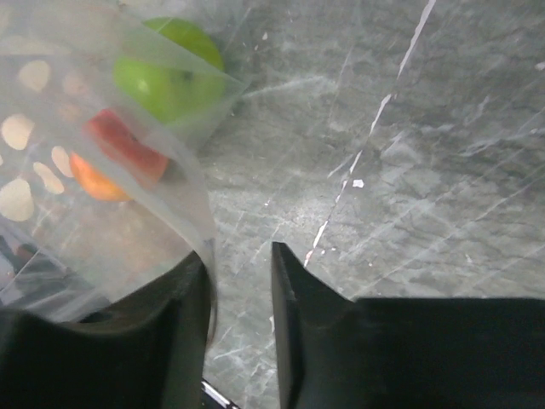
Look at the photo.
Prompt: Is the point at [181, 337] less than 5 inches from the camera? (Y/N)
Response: Y

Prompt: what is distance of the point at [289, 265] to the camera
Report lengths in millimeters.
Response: about 113 millimeters

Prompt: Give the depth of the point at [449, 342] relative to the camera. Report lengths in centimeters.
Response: about 3.3 centimeters

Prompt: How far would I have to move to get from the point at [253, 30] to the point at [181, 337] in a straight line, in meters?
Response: about 0.252 meters

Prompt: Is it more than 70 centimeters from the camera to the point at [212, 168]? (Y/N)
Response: N

